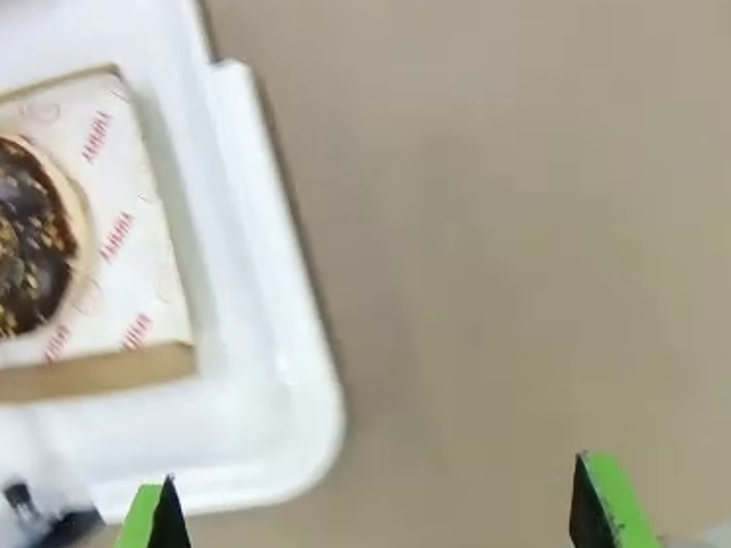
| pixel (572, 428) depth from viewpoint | 31.0 centimetres |
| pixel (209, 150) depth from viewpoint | 28.3 centimetres |
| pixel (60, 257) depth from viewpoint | 28.2 centimetres |
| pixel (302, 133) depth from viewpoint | 29.2 centimetres |
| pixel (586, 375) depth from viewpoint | 30.5 centimetres |
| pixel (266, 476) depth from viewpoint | 30.2 centimetres |
